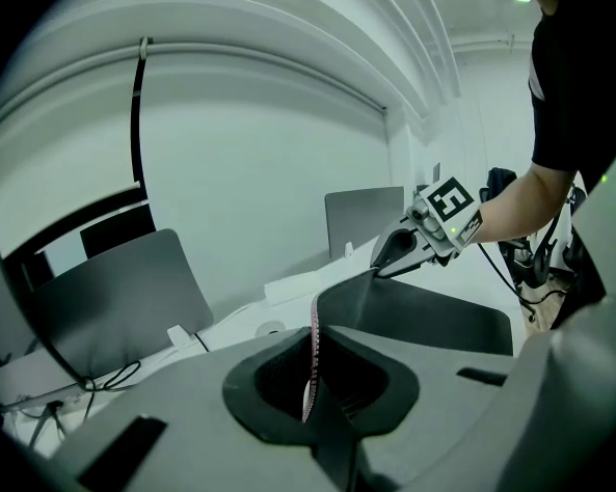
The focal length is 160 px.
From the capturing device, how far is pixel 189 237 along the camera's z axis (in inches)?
19.34

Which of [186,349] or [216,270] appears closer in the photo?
[186,349]

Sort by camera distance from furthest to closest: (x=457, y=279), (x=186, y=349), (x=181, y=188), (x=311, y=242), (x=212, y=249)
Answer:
(x=311, y=242) → (x=212, y=249) → (x=181, y=188) → (x=457, y=279) → (x=186, y=349)

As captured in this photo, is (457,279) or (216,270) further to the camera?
(216,270)

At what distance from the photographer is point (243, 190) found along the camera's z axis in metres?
0.590

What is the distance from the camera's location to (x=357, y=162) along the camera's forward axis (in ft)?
3.367

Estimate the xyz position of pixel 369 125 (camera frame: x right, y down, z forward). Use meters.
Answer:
(0.500, -1.009, 1.070)

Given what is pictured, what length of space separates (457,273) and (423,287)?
157 millimetres

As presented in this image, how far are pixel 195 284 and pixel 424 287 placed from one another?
559 mm

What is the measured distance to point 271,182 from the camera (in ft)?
2.166

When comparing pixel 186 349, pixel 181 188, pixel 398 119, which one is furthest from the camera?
pixel 398 119

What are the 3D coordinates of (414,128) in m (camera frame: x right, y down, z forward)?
(1.181, -1.330, 1.308)

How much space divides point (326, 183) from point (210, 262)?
0.717 meters

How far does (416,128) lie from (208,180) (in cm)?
210.8

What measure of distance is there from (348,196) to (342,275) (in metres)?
0.290

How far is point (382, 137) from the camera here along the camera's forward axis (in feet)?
4.027

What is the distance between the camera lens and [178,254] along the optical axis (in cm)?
26.1

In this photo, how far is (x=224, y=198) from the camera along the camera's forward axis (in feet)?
1.808

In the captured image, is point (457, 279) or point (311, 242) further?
point (311, 242)

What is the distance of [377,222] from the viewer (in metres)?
0.755

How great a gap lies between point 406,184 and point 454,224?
1474 mm

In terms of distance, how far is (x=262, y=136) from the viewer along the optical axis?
0.591m

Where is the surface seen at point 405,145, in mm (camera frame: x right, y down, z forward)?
(903, -945, 1184)
